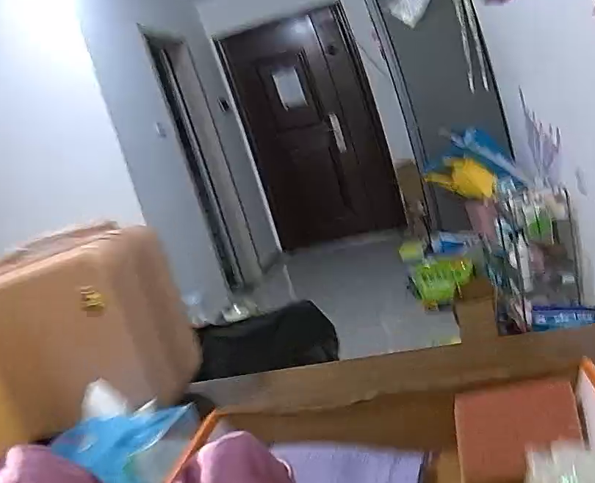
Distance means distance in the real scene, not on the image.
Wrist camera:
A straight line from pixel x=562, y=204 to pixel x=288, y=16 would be 11.1 feet long.
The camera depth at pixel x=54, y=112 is 9.1 feet.
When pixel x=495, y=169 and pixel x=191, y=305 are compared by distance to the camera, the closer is pixel x=495, y=169.
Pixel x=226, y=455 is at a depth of 0.4 feet.
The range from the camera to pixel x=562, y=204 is 6.2 feet.
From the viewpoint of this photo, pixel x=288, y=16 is 15.0 feet away.
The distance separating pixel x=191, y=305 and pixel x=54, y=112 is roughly 4.5 feet.
